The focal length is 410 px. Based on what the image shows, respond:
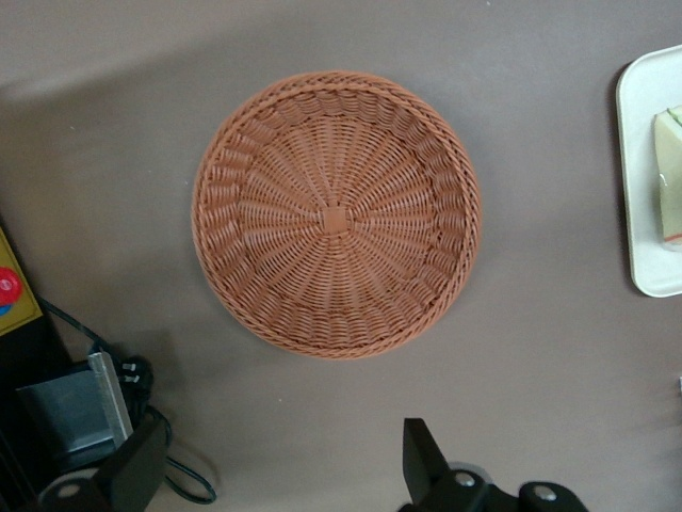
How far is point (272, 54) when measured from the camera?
0.433m

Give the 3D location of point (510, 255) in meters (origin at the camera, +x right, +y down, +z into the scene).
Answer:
(0.193, -0.007, 0.478)

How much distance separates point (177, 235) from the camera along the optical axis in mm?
481

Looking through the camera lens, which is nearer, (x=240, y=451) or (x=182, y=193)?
(x=182, y=193)

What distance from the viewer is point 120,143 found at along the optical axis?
45.8 centimetres

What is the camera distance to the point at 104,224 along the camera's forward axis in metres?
0.480

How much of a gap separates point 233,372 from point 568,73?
513 mm

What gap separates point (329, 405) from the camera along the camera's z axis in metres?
0.530

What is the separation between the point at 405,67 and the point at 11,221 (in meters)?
0.484

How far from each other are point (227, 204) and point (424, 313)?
241 millimetres

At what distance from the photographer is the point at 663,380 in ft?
1.675

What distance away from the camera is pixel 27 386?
44.9cm

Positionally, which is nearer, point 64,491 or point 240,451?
point 64,491

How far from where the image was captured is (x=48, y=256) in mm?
491

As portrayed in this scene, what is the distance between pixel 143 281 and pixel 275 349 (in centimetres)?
17.9

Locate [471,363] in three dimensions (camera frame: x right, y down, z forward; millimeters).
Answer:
(158, 126, 511)

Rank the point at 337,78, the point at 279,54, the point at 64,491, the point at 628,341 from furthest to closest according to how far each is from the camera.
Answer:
the point at 628,341 > the point at 279,54 > the point at 337,78 > the point at 64,491

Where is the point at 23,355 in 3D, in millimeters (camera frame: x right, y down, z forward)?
(-360, 106, 462)

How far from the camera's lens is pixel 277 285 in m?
0.476

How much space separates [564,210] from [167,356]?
1.659ft

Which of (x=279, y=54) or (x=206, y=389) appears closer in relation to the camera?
(x=279, y=54)

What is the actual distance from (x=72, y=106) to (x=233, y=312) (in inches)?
11.30

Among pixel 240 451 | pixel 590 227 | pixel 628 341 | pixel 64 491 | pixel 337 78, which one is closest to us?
pixel 64 491
